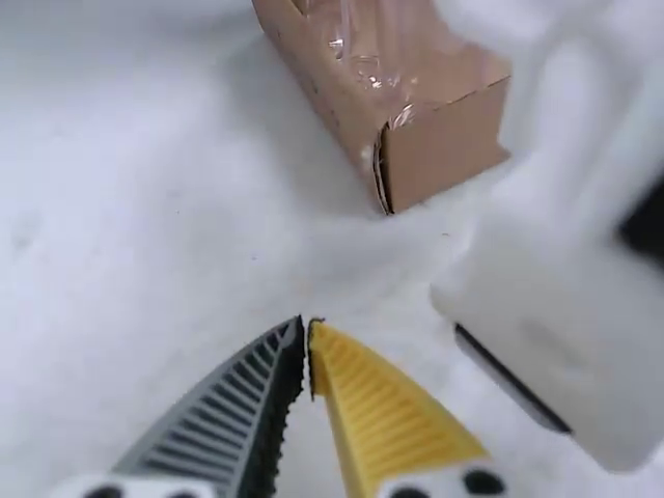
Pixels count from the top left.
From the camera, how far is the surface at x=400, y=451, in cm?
The camera is 8.7 cm from the surface at x=400, y=451.
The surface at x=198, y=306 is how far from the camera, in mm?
Looks like 197 mm.
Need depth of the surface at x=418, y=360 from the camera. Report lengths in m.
0.172 m, roughly.
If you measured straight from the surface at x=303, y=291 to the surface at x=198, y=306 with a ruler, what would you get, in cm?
approx 4.5 cm
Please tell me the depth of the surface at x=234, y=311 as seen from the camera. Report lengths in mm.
Approximately 193 mm.
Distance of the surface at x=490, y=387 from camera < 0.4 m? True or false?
True
